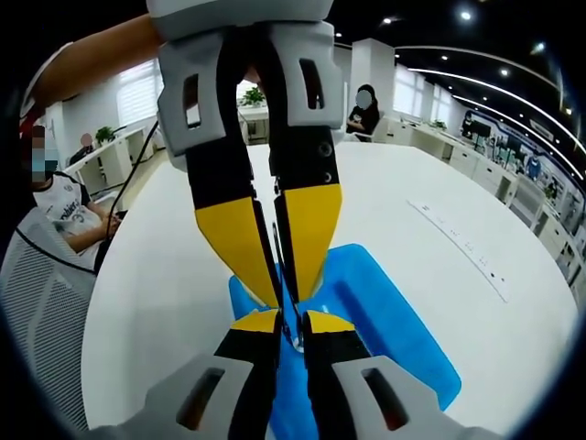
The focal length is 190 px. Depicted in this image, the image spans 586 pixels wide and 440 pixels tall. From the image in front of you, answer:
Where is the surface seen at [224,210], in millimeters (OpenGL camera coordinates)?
(-23, 5, -61)

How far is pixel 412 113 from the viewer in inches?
152.64

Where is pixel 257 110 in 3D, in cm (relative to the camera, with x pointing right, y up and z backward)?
(-46.0, 139.6, -205.9)

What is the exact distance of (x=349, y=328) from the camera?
8.0 cm

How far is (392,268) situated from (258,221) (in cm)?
20.8

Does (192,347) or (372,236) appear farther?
(372,236)

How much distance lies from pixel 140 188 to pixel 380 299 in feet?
9.669

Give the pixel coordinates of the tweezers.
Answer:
[297,336]

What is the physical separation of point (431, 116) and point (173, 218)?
253.22 inches

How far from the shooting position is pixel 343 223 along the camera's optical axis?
28.6 cm

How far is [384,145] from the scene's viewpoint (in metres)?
0.743

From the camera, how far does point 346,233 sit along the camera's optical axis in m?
0.266

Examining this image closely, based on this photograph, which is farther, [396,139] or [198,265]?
[396,139]

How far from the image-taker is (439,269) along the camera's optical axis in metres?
0.210

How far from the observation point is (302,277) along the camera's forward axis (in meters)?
0.073

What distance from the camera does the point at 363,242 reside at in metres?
0.252

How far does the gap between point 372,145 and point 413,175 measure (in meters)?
0.299

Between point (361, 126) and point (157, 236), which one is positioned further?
point (361, 126)
